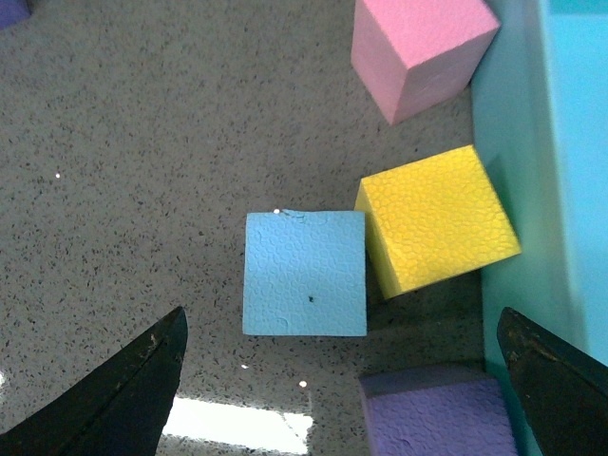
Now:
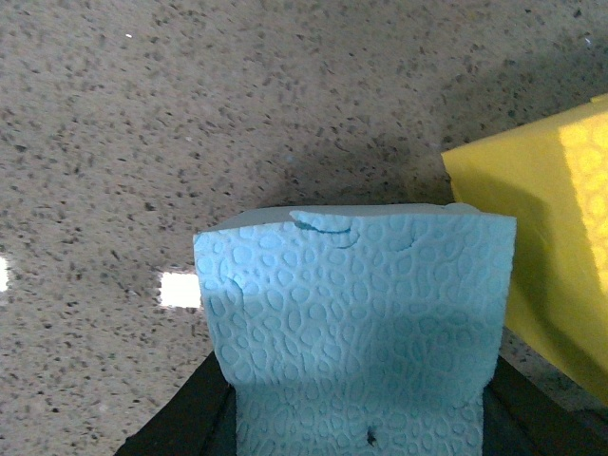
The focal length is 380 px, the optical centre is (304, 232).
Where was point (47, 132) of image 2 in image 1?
[156, 195]
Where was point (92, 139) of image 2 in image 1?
[177, 199]
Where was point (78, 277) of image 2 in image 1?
[155, 270]
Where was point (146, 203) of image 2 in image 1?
[199, 232]
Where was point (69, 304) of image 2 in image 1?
[147, 285]
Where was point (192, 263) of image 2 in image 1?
[219, 264]
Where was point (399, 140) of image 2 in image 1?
[331, 204]
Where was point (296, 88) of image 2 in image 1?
[281, 179]
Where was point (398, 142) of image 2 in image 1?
[331, 205]
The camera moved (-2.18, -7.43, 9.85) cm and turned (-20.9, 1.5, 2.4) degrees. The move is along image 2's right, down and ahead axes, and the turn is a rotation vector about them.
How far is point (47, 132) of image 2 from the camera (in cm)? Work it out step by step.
Same point in image 1: (156, 195)
Lens distortion: small
Corrected for the turn = (156, 195) rotated by (20.9, -1.5, -2.4) degrees = (123, 49)
Disparity in y = 49 - 132 = -83 px
Pixels from centre = 49 - 232 = -183 px
Depth = (focal length * move down - pixels from centre * move ahead) / disparity = (380 * (-7.43) - (-183) * 9.85) / (-83) = (-2823.4 - (-1802.55)) / (-83) = -1020.85 / (-83) = 12.3 cm
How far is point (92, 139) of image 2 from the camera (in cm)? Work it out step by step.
Same point in image 1: (177, 199)
Lens distortion: small
Corrected for the turn = (177, 199) rotated by (20.9, -1.5, -2.4) degrees = (147, 53)
Disparity in y = 53 - 139 = -86 px
Pixels from centre = 53 - 232 = -179 px
Depth = (focal length * move down - pixels from centre * move ahead) / disparity = (380 * (-7.43) - (-179) * 9.85) / (-86) = (-2823.4 - (-1763.15)) / (-86) = -1060.25 / (-86) = 12.3 cm
